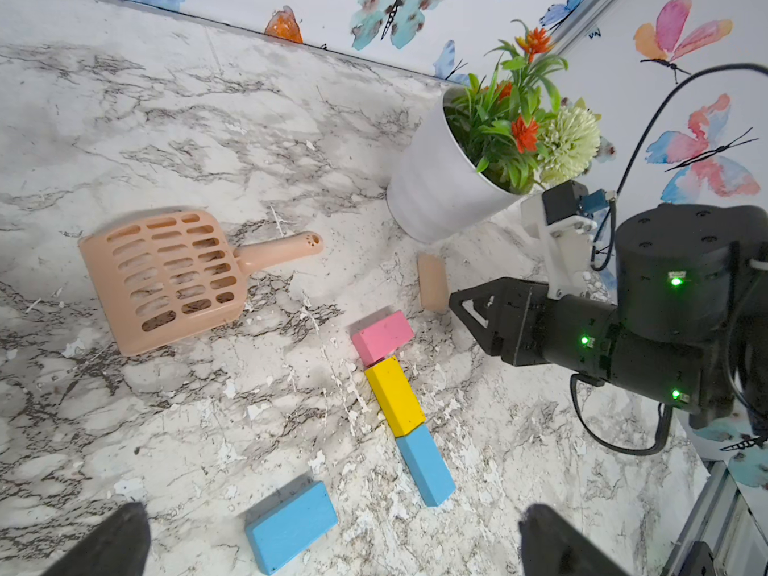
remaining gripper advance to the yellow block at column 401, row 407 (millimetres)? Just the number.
195
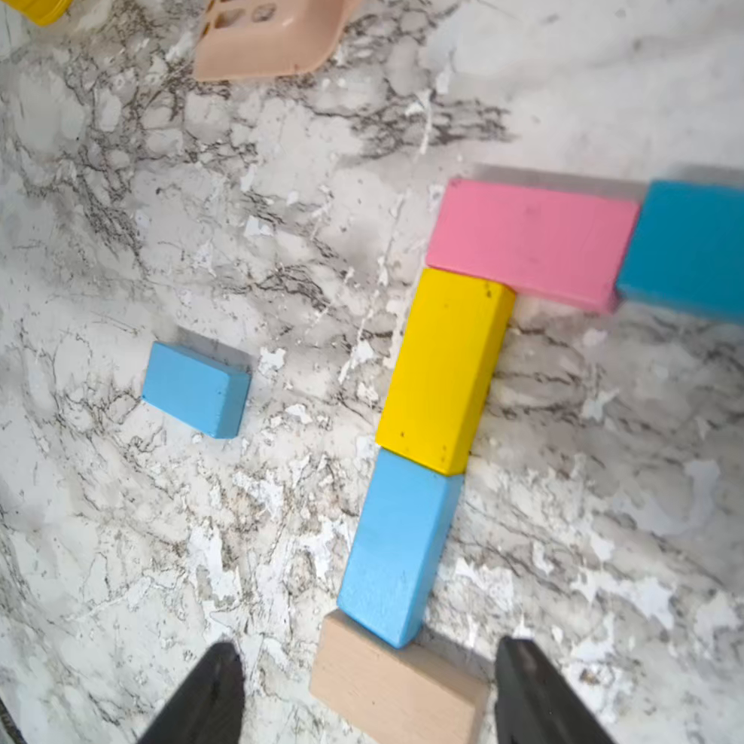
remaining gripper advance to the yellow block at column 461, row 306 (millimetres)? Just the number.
98
